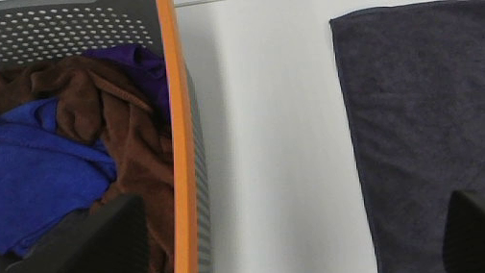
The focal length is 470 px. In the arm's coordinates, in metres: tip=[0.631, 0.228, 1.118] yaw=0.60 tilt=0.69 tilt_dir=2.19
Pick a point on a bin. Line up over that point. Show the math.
Bin: pixel (120, 3)
Going straight down, the gripper lands at: (291, 253)
Offset right in the image ≈ -0.157 m
Offset up in the image ≈ 0.214 m
Image right, in the arm's axes = (cos(yaw), sin(yaw)) = (cos(0.60), sin(0.60)) = (0.825, 0.565)
Image up, in the arm's axes = (-sin(yaw), cos(yaw)) = (-0.565, 0.825)
Move = offset right × image right + offset up × image up = -0.157 × (0.825, 0.565) + 0.214 × (-0.565, 0.825) = (-0.250, 0.088) m
Goal = tip + move = (0.631, 0.228) + (-0.250, 0.088) = (0.381, 0.316) m
Length of the move = √((-0.250)² + 0.088²) = 0.265 m
Lined up already (within 0.02 m)? 0.265 ≥ 0.02, so no
